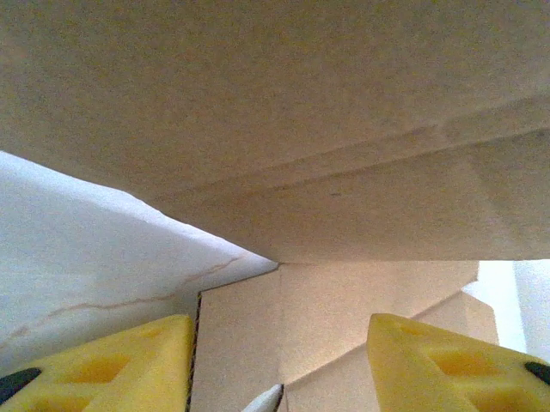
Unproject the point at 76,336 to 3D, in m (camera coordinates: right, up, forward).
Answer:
(-0.049, -0.032, 0.083)

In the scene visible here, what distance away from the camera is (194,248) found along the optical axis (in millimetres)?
112

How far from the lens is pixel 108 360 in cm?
7.1

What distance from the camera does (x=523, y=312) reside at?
62.5 centimetres

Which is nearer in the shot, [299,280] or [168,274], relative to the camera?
[168,274]

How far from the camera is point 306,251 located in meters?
0.114

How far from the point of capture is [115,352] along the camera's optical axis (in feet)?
0.233

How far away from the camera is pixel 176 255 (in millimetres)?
107

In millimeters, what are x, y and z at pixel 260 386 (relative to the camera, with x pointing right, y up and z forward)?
(-5, -66, 123)

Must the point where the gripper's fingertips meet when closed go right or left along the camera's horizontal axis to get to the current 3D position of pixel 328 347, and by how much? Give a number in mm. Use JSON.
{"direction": "right", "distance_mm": 23}

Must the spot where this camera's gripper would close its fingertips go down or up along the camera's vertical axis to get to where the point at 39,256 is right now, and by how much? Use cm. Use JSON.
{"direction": "up", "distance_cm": 2.3}

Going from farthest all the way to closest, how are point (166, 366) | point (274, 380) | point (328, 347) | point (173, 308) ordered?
point (328, 347)
point (274, 380)
point (173, 308)
point (166, 366)

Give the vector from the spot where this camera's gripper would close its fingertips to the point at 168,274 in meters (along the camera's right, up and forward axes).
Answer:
(-0.035, 0.014, 0.010)

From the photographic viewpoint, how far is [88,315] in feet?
0.280

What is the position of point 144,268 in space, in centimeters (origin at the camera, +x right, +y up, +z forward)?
(-3.8, -1.8, 9.8)

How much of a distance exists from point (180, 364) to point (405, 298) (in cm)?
18.0

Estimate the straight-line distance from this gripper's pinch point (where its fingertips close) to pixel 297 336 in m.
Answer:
0.051

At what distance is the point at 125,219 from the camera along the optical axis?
0.316 ft

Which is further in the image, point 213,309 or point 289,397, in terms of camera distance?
point 289,397

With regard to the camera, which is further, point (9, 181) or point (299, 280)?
point (299, 280)

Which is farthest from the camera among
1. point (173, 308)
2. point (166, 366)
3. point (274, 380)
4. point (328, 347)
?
point (328, 347)

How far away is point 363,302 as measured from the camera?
0.181 m

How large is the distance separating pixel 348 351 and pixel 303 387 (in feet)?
0.119

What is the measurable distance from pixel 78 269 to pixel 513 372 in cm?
9.7

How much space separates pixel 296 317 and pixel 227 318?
3.6cm

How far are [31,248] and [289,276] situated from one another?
90 mm

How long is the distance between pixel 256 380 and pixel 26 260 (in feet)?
0.276
